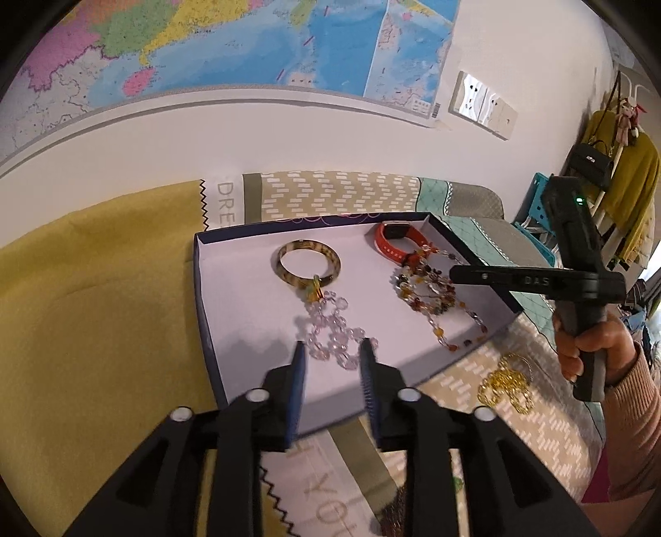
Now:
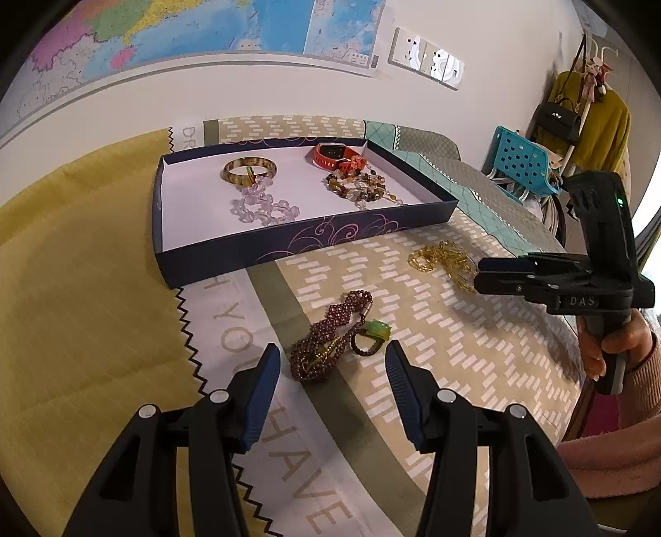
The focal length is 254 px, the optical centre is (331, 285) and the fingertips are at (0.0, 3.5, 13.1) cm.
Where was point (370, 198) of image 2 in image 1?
[442, 310]
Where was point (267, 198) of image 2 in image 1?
[339, 322]
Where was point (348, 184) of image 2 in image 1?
[419, 287]
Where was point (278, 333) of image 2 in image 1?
[369, 501]
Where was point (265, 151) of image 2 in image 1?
[322, 231]
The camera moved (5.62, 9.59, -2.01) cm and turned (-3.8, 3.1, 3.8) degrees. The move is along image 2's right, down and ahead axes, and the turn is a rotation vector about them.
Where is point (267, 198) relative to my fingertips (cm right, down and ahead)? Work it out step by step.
Same point in image 1: (339, 322)
Lens distortion: small
Corrected for the turn = (339, 322) rotated by (3.8, -3.1, -3.8) degrees = (327, 305)
Parallax in y = 305 - 198 = 107 px
Pixels from centre = 305 - 285 = 20 px
Depth = (focal length · move down - pixels from centre · move ahead) / parallax = (254 · 9.59 - 20 · (-2.01)) / 107 = (2435.86 - (-40.2)) / 107 = 2476.06 / 107 = 23.1 cm
Right of the camera ≈ -6.3 cm
Down from the camera ≈ -8.6 cm
Offset = (right, down, depth) - fingertips = (-6.3, -8.6, 23.1) - (0.0, 3.5, 13.1) = (-6.3, -12.1, 10.0) cm
If I closed now, would that point be between the fingertips? no
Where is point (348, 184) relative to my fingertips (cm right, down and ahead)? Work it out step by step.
Same point in image 1: (419, 287)
Lens distortion: too large to triangulate
Depth ≈ 27.5 cm
Right of the camera ≈ 2.0 cm
Down from the camera ≈ -11.7 cm
Offset = (right, down, depth) - fingertips = (2.0, -11.7, 27.5) - (0.0, 3.5, 13.1) = (2.0, -15.2, 14.4) cm
If I closed now, would that point be between the fingertips? no
